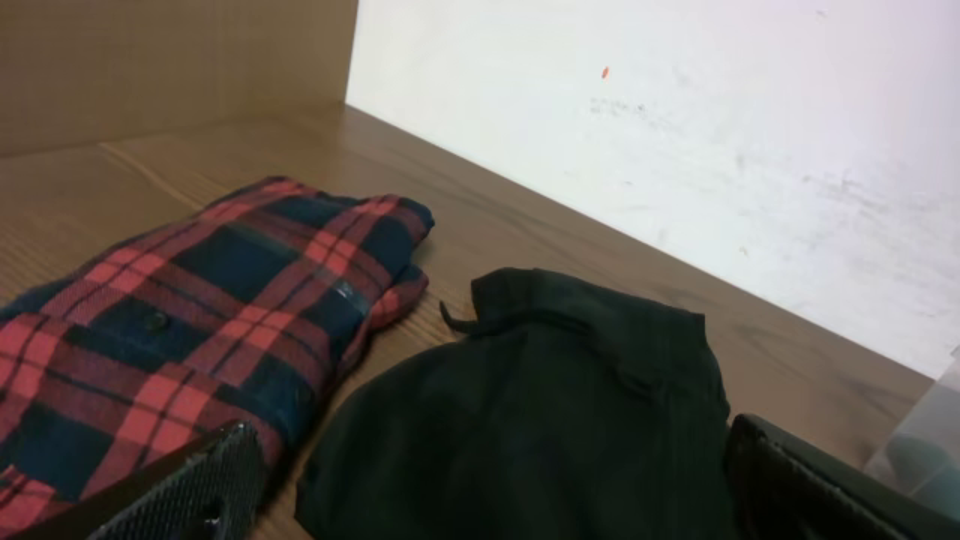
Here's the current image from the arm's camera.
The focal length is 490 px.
Prompt: What's the lateral misalignment of the red plaid shirt at (x=201, y=330) relative to the jaws? No need to be exact.
Response: 0.14 m to the left

Prompt: Operator check: the teal garment at (x=542, y=432) left or right of TCP?
Response: right

Prompt: How much more must the gripper move forward for its fingers to be level with the red plaid shirt at (x=201, y=330)? No need to be exact.
Response: 0.13 m

